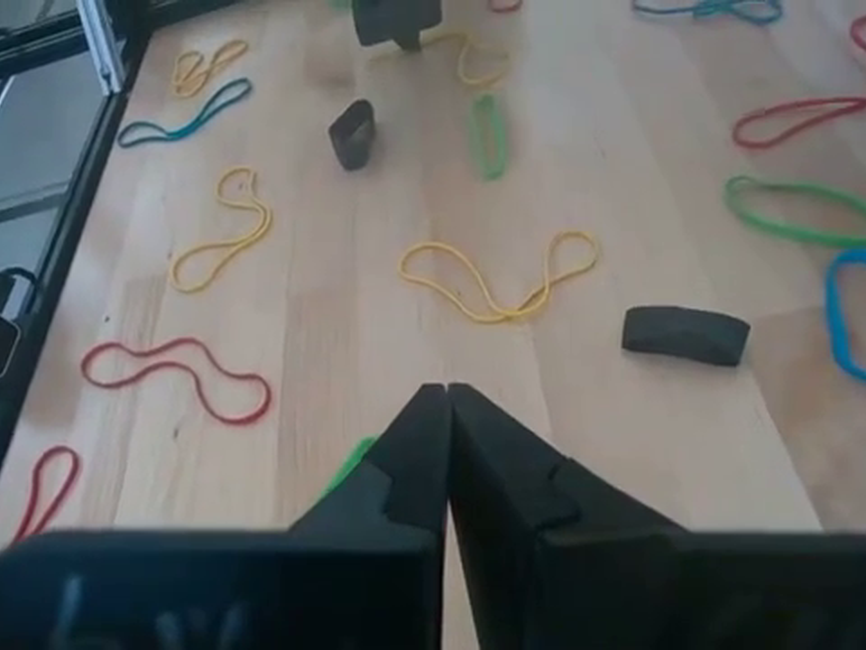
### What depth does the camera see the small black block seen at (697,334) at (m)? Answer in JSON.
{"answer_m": 0.267}

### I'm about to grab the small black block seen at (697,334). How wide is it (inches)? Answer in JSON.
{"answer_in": 0.9}

